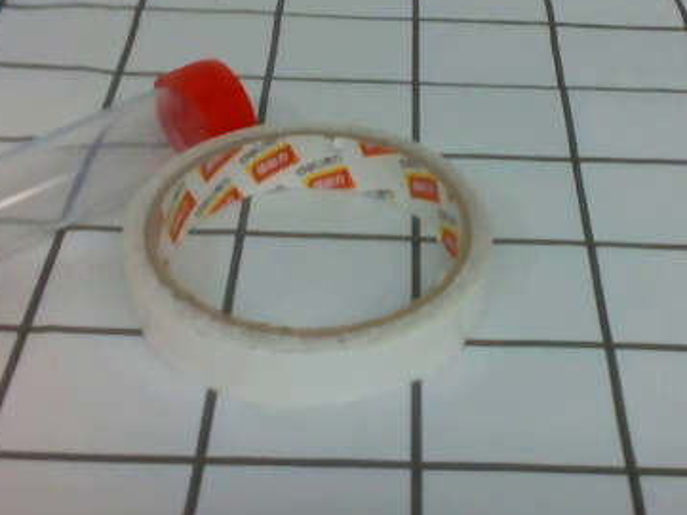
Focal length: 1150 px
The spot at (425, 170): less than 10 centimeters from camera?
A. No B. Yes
A
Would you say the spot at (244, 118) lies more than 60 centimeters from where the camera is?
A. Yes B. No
B
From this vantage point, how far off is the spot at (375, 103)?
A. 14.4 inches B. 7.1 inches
A
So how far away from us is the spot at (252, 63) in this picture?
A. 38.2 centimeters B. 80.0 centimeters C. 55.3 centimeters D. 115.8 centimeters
A
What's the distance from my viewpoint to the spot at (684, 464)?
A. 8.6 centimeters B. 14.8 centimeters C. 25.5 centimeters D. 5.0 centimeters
C
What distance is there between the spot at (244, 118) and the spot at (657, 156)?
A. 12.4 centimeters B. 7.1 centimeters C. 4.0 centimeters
A
